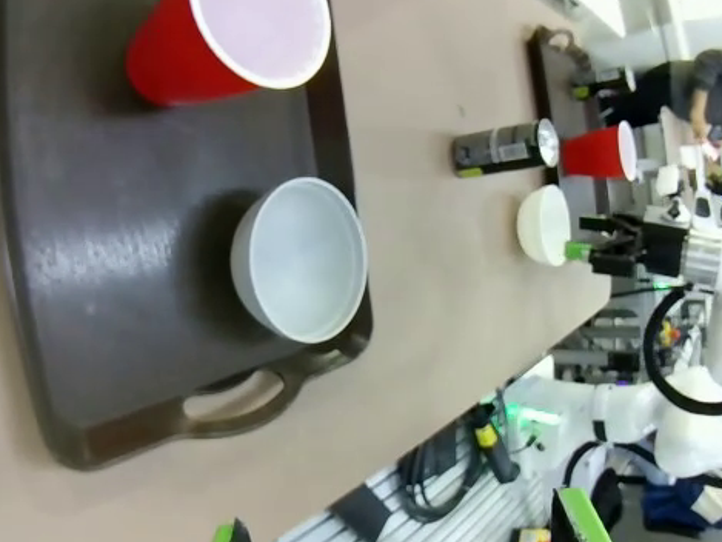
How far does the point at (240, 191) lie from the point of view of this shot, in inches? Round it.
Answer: around 16 inches
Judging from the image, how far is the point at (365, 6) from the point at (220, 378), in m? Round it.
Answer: around 0.40 metres
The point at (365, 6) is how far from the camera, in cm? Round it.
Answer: around 55 centimetres
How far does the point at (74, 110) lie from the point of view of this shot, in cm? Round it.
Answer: around 31 centimetres
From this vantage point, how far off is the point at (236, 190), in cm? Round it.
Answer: around 41 centimetres
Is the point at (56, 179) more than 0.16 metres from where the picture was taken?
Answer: yes
